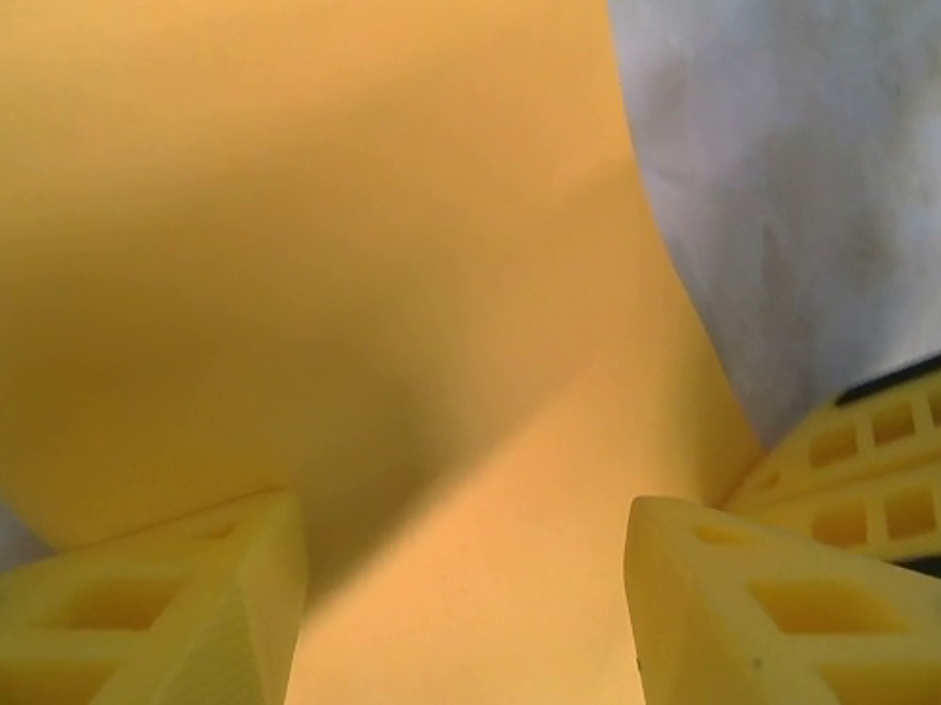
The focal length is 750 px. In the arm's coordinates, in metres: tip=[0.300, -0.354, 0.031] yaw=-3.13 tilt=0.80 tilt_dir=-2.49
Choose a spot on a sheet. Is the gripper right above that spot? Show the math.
Sheet: at (240, 138)
Going straight down, the gripper lands at: (398, 499)
Offset right in the picture ≈ -0.023 m
Offset up in the picture ≈ 0.048 m
Picture right, in the arm's axes = (cos(yaw), sin(yaw)) = (cos(-3.13), sin(-3.13)) = (-1.000, -0.012)
Picture up, in the arm's axes = (-sin(yaw), cos(yaw)) = (0.012, -1.000)
Move = offset right · picture right + offset up · picture up = -0.023 · (-1.000, -0.012) + 0.048 · (0.012, -1.000) = (0.024, -0.048) m
New position = tip + move = (0.300, -0.354) + (0.024, -0.048) = (0.324, -0.402) m
Distance to move = √(0.024² + (-0.048)²) = 0.054 m
Lined up (within 0.02 m)? 0.054 ≥ 0.02, so no
